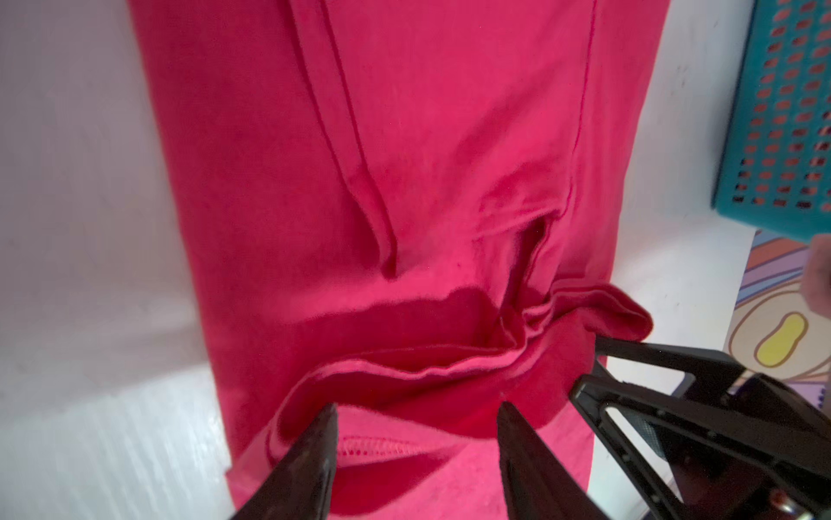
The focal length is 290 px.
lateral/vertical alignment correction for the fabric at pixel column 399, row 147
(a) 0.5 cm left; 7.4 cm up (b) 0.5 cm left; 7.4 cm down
a
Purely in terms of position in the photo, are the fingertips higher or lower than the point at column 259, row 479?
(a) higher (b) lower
a
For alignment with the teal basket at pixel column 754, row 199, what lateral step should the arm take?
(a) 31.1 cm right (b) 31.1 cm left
a
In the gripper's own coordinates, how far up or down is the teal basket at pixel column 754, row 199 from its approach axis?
1.2 cm up.
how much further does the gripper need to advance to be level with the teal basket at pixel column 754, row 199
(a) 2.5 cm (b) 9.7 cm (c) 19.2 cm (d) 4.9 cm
c
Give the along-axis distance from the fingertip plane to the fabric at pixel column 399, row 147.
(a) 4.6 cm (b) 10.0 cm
a
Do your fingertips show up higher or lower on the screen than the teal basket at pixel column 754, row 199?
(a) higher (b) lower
b
